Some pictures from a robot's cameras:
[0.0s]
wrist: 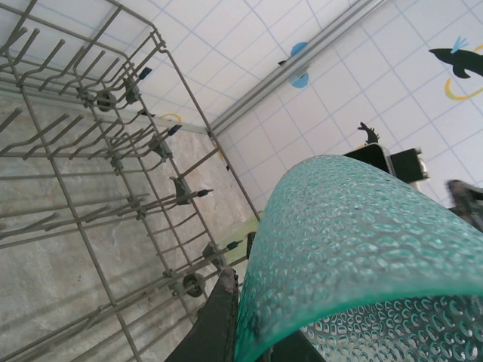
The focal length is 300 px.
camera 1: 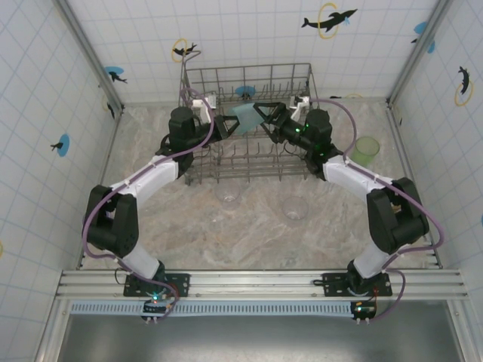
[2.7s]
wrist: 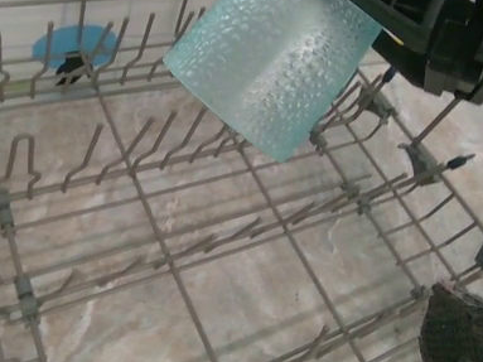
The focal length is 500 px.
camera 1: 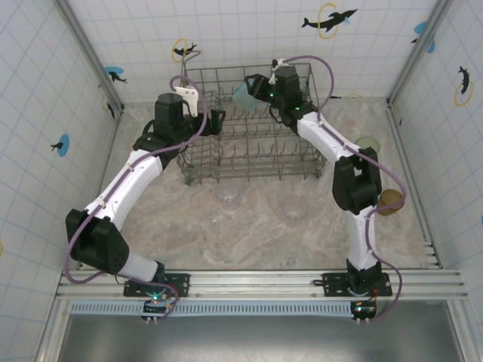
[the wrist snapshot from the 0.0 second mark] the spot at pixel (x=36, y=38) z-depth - 0.37 m.
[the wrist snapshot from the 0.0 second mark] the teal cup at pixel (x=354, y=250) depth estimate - 0.06 m.
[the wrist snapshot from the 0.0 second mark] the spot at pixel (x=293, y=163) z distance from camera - 0.76 m.
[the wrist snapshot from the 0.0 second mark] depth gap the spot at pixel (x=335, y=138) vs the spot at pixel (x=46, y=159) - 0.34 m.
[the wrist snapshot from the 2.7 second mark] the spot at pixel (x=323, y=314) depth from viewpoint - 0.44 m.
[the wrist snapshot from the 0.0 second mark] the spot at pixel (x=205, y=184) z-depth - 0.64 m.
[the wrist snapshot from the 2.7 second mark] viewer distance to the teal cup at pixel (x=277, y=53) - 0.21 m.
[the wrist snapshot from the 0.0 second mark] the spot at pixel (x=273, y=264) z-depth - 0.08 m.
